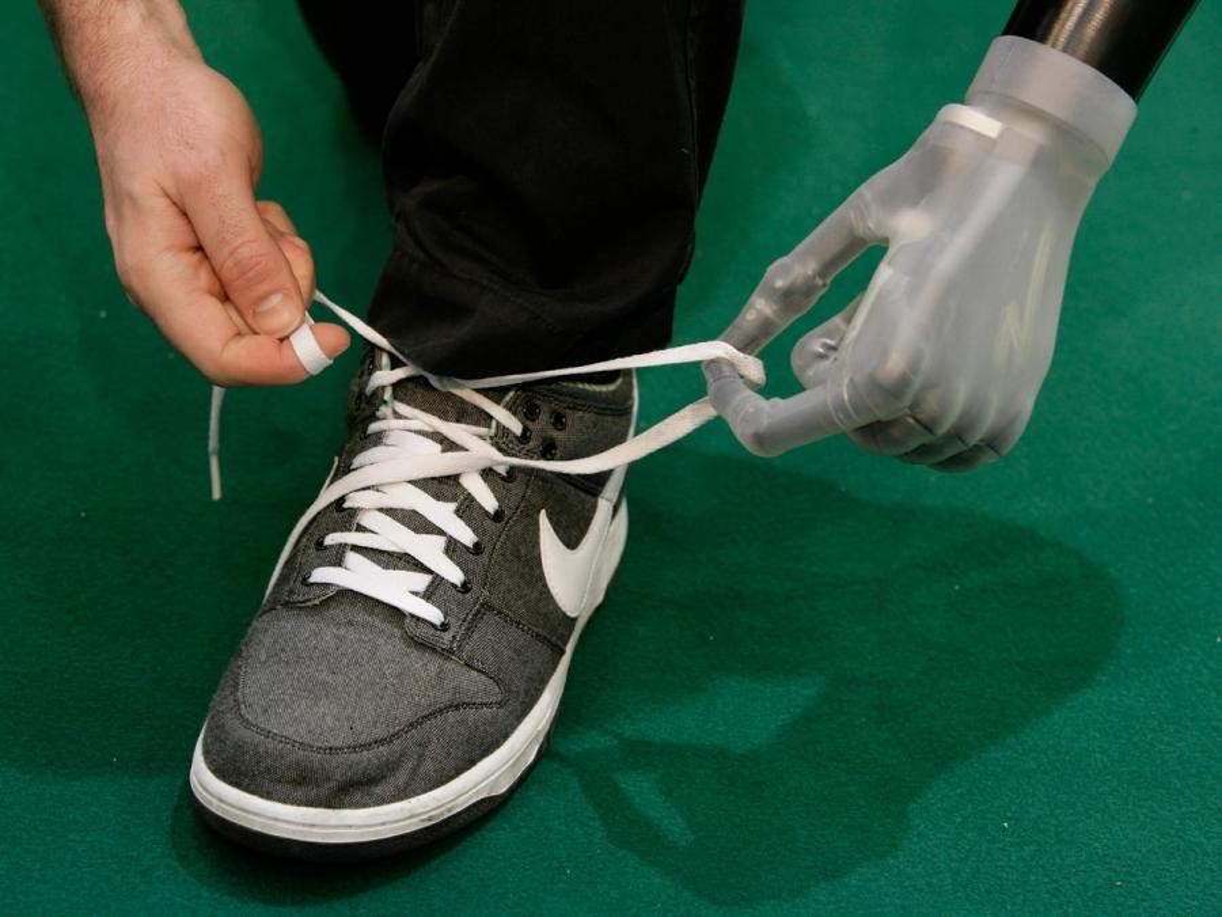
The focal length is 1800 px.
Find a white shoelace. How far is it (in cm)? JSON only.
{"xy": [460, 463], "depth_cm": 64.1}
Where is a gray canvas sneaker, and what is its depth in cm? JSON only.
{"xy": [418, 618], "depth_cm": 62.4}
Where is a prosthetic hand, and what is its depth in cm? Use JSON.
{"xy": [941, 276], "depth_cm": 51.9}
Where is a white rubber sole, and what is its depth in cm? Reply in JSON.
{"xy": [435, 799], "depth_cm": 60.3}
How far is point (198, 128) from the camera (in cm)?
59.4
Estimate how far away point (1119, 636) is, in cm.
69.7
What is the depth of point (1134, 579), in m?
0.72
